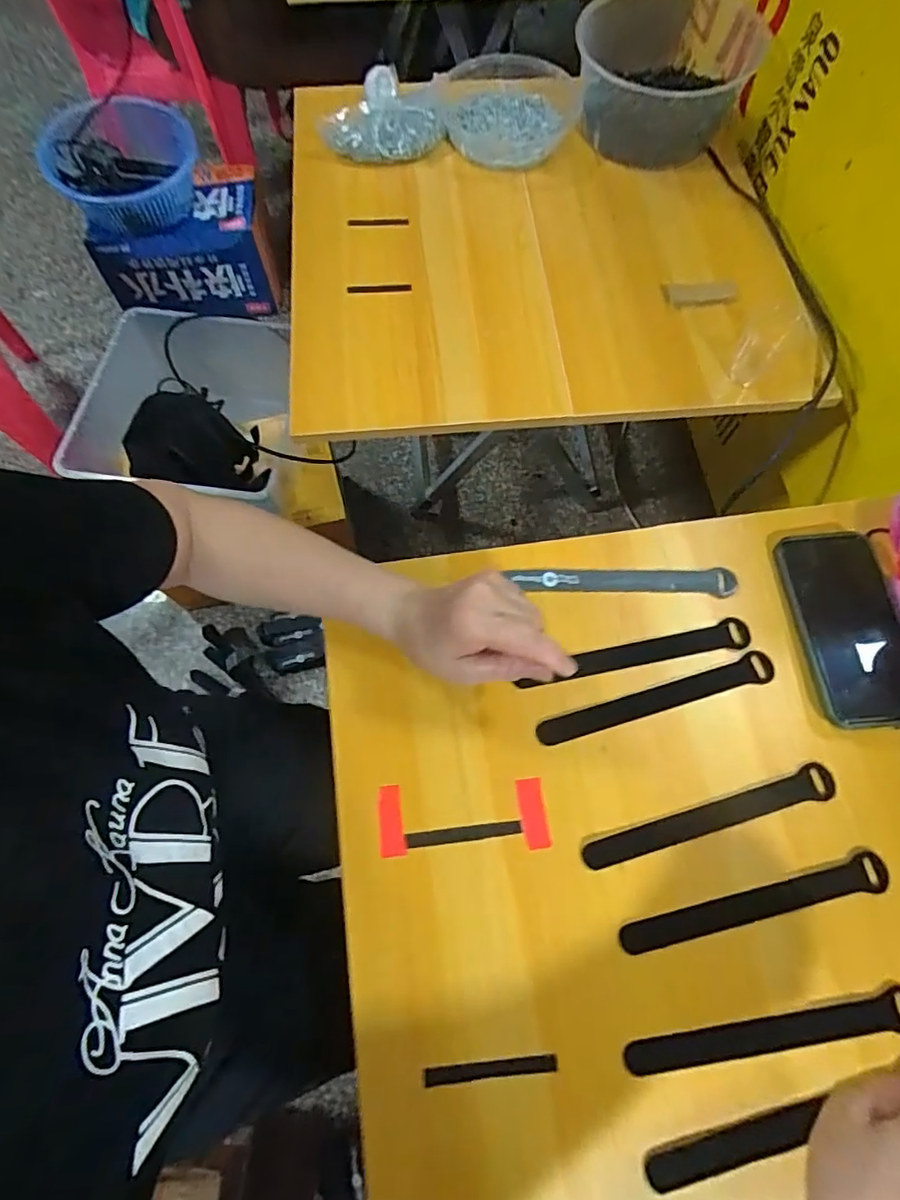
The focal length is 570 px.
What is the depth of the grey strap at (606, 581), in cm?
48.4
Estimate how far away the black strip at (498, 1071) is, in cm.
35.9
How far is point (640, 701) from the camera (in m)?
0.446
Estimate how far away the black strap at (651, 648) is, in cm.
46.2
